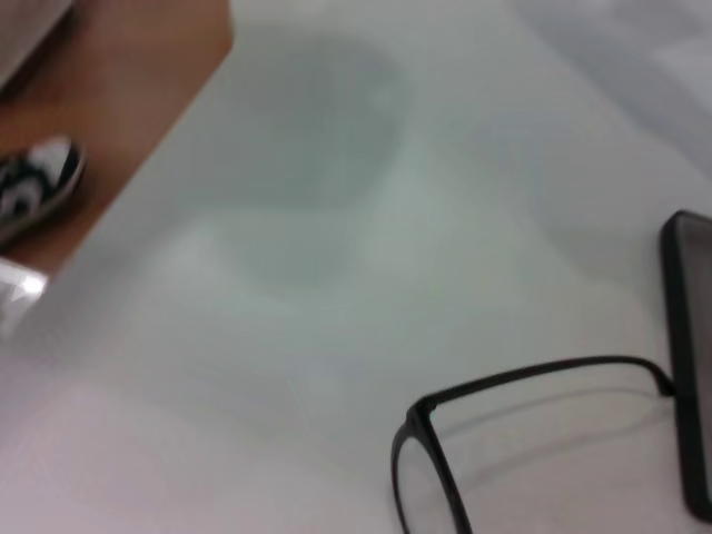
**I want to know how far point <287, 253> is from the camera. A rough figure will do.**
0.32 metres

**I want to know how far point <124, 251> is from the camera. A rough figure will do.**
0.30 metres

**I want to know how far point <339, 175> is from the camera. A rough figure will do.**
0.35 metres

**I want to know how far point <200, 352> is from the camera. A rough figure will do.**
0.29 metres

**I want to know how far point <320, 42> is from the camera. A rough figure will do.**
0.40 metres

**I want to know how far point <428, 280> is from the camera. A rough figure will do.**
0.33 metres

